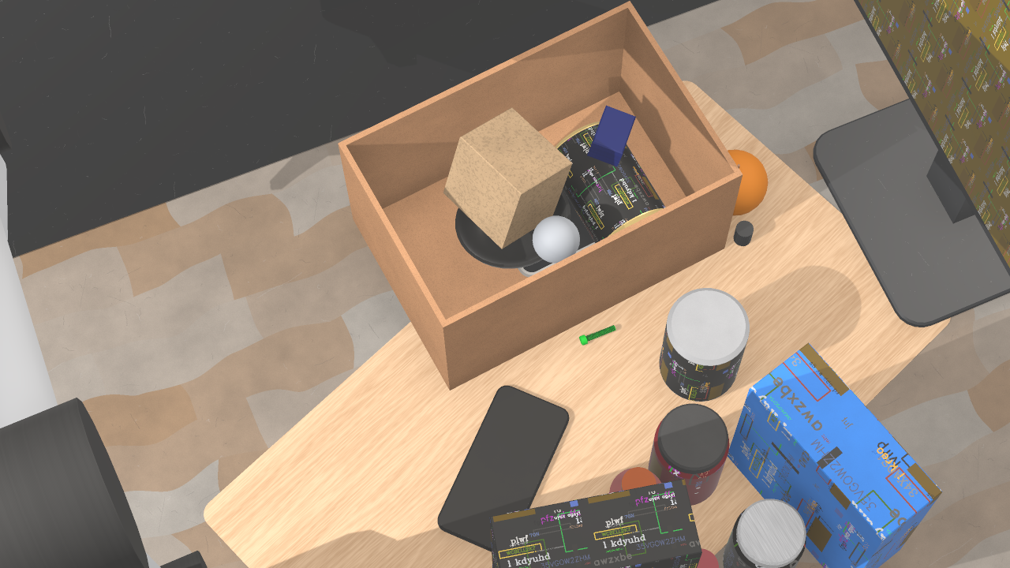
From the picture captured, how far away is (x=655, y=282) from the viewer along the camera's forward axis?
188.5 cm

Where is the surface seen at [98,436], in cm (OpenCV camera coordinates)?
(-22.5, 8.5, 109.5)

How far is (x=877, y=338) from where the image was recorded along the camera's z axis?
6.132 feet

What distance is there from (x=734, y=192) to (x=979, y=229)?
280mm

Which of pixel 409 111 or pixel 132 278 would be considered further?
pixel 132 278

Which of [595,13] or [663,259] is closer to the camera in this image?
[663,259]

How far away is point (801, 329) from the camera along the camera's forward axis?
1.87 metres

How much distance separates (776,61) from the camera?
198.0 centimetres

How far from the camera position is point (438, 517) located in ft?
5.91

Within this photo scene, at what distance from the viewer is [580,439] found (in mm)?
1835

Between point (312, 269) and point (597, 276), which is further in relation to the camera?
point (312, 269)

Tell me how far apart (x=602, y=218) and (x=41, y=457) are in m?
0.89

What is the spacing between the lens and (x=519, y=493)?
1.81m

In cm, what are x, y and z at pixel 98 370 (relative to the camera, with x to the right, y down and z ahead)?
(-38.4, 8.2, 186.5)

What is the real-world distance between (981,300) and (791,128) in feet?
0.82

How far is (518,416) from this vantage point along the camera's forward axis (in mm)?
1835

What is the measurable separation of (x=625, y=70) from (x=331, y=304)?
36.2 cm
